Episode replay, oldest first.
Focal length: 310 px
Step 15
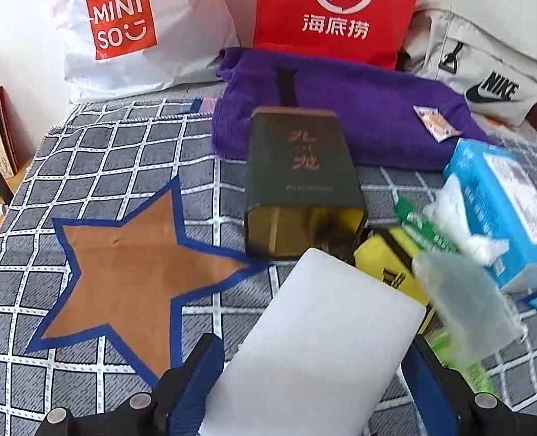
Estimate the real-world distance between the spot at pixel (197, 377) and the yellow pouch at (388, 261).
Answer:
around 0.168 m
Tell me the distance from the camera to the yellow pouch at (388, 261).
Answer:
around 0.211 m
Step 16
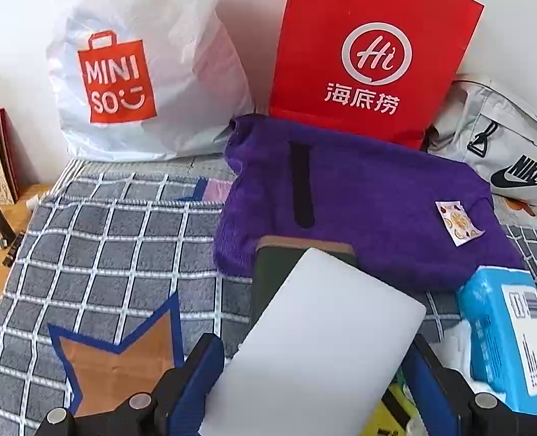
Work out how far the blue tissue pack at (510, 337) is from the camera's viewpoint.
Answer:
around 0.196 m
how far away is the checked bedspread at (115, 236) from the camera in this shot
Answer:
around 0.291 m
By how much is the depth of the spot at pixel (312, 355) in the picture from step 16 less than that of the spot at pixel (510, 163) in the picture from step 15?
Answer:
0.170 m
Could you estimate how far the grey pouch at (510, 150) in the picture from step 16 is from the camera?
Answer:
around 0.369 m
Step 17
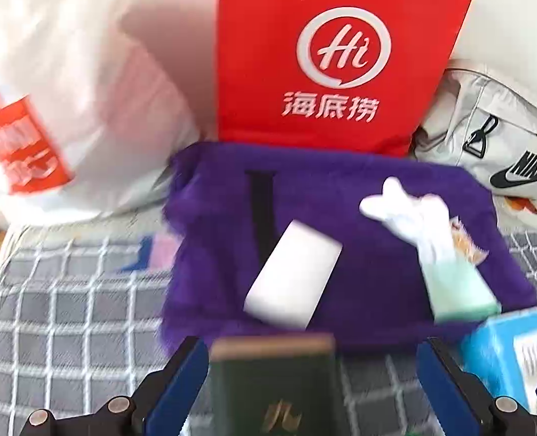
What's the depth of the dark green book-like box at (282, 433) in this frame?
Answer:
around 0.138 m
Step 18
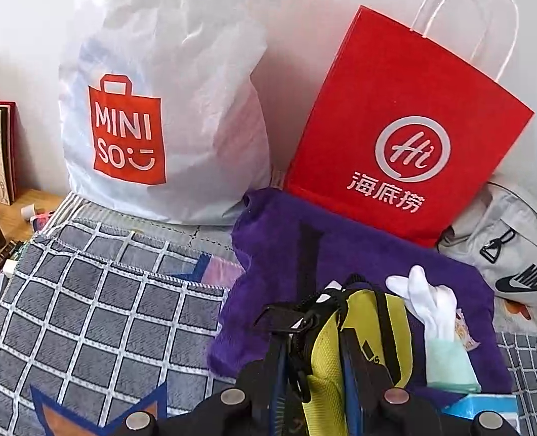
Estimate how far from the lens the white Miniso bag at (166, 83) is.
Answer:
around 0.205 m
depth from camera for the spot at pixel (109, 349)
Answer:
around 0.233 m
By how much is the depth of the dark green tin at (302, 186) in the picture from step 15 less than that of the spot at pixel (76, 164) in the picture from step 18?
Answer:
0.106 m
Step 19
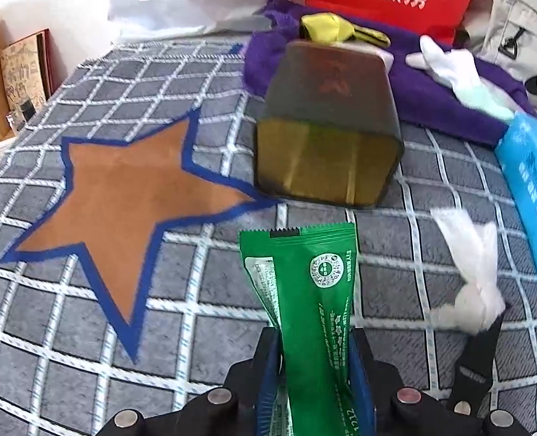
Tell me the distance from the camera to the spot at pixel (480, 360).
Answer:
around 0.131 m
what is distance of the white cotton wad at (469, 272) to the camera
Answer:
around 0.161 m
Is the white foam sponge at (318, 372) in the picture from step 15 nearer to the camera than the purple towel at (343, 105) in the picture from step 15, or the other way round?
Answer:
the white foam sponge
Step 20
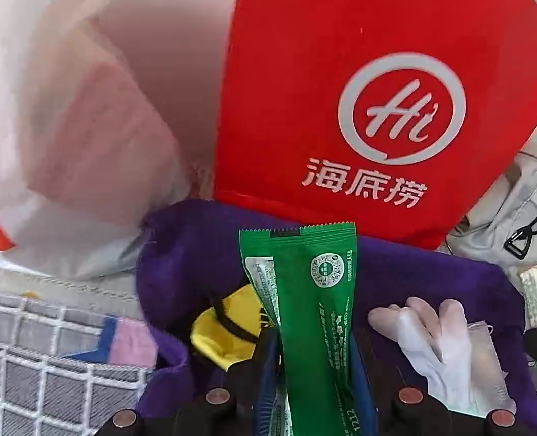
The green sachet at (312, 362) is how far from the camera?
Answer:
around 0.098 m
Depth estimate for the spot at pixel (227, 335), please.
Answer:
around 0.180 m
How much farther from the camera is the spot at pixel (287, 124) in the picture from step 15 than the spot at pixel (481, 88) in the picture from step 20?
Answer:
0.093 m
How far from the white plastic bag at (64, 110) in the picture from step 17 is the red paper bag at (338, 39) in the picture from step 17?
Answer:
around 0.221 m
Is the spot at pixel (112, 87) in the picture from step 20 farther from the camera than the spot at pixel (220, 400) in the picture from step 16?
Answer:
yes
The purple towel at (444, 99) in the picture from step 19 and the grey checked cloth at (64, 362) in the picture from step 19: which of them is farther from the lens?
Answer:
the purple towel
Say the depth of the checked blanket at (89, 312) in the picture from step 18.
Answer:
around 0.251 m
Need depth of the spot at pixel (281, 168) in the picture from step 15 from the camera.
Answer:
around 0.208 m
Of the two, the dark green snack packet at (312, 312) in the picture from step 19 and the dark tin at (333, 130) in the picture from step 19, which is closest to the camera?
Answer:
the dark green snack packet
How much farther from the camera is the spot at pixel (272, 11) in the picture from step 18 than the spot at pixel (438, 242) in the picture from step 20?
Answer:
0.056 m
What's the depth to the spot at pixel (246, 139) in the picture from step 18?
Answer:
around 0.289 m
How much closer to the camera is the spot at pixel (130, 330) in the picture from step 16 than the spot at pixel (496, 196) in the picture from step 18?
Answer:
0.114 m
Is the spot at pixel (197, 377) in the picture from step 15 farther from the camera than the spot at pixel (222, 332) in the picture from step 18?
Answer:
no
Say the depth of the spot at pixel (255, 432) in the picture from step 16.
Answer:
around 0.079 m
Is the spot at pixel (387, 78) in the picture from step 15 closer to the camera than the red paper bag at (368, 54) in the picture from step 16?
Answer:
no
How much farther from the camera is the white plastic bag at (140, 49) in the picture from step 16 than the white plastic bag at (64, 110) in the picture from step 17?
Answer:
0.064 m
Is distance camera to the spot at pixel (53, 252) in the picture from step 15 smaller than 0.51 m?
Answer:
yes
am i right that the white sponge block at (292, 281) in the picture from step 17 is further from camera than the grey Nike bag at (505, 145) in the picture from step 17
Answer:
no
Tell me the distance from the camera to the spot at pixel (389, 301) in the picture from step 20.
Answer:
around 0.255 m
